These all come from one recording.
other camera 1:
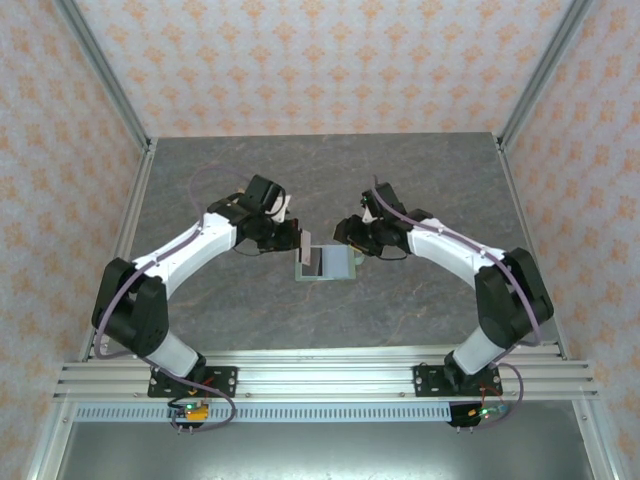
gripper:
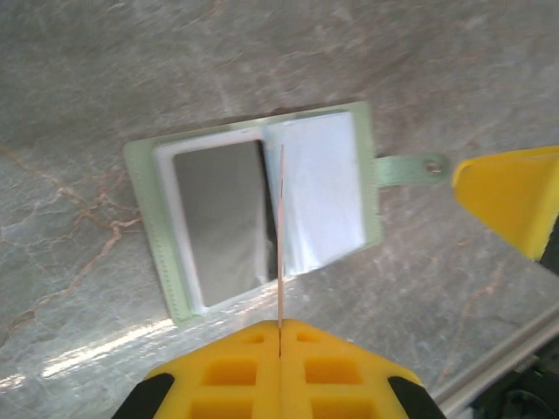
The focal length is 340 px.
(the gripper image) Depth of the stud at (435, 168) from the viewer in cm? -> 22.7
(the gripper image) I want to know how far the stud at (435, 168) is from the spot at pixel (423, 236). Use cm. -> 8.3
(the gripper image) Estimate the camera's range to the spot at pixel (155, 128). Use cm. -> 17.6
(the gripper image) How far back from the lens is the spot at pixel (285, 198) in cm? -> 21.0
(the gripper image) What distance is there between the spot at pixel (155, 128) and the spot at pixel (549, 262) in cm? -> 17.4
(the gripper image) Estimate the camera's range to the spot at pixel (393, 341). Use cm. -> 29.2
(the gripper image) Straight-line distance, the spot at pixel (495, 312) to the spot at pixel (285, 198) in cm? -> 30.3
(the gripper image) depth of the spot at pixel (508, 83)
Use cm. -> 31.8
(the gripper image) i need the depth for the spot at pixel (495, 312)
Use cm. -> 36.6
